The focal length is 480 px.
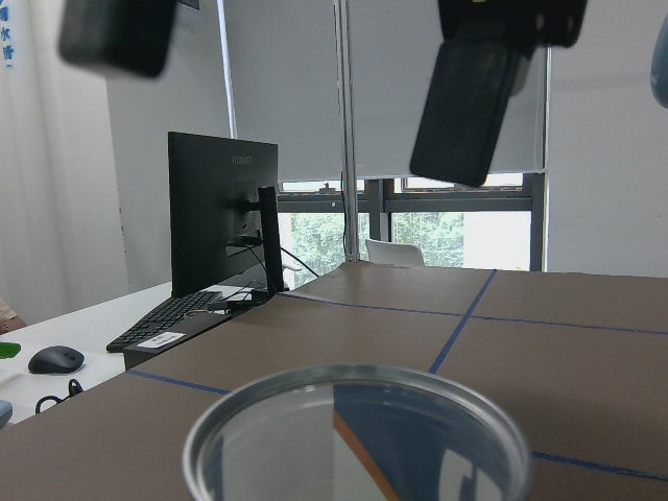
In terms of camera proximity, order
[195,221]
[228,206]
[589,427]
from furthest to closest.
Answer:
[228,206] → [195,221] → [589,427]

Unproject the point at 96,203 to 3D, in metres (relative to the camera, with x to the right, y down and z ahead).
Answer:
(-1.060, -0.221, 2.162)

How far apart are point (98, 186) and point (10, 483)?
1924mm

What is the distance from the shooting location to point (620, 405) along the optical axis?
1.750 ft

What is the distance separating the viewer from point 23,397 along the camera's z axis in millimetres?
837

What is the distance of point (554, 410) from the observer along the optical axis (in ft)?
1.737

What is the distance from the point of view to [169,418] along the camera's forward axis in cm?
54.8

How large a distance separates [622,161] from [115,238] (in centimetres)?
221.2

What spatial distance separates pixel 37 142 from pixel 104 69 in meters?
2.372

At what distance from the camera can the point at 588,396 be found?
1.829ft

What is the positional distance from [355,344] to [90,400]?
0.366 meters

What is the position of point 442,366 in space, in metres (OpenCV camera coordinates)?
(0.146, 0.154, 0.654)

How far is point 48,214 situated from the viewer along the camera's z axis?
2220 millimetres

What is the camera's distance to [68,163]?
2179 mm

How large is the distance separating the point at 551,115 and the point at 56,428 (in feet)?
7.074

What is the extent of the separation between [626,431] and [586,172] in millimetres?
1868

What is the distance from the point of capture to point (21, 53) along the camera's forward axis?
6.725 feet

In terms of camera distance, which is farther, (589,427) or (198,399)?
(198,399)

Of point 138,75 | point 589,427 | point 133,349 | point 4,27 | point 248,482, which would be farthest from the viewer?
point 4,27

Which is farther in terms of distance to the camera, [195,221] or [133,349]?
[195,221]

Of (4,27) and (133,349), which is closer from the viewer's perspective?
(133,349)

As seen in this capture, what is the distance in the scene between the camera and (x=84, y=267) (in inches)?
88.96

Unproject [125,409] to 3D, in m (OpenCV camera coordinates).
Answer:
(-0.246, 0.186, 0.572)
